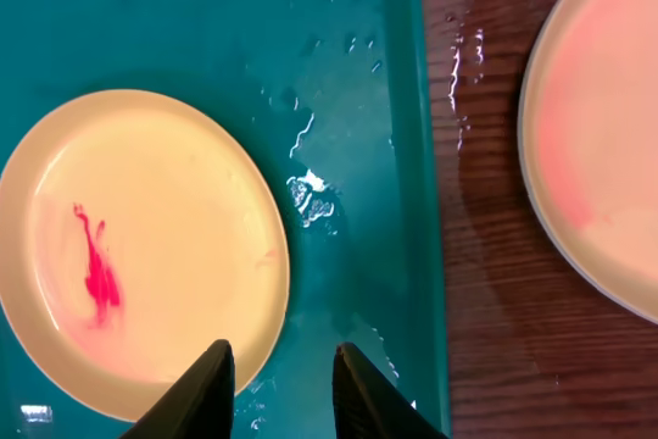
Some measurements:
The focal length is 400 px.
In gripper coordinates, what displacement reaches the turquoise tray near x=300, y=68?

0.9 cm to the right / 5.7 cm up / 14.3 cm forward

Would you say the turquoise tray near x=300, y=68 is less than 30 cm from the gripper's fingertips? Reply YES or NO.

YES

